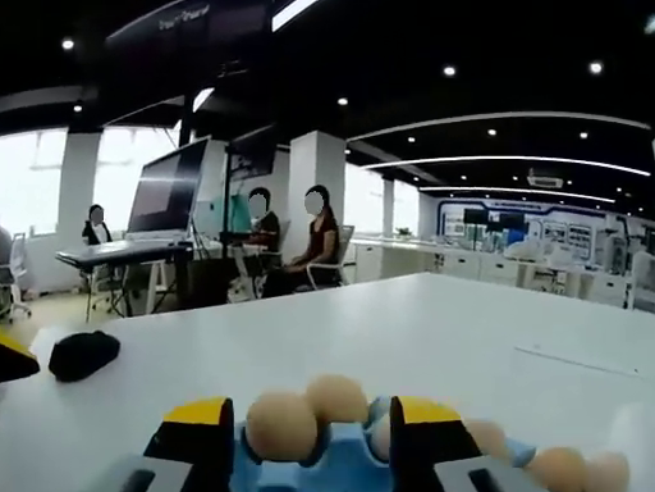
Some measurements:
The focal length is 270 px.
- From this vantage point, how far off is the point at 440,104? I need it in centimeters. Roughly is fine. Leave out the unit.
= 335
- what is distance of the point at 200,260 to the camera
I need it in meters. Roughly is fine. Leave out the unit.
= 1.93
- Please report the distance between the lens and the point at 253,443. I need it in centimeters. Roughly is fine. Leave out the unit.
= 11
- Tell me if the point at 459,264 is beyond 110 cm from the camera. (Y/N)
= Y
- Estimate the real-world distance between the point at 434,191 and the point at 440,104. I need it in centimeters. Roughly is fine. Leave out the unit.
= 331
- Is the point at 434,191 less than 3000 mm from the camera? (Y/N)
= N
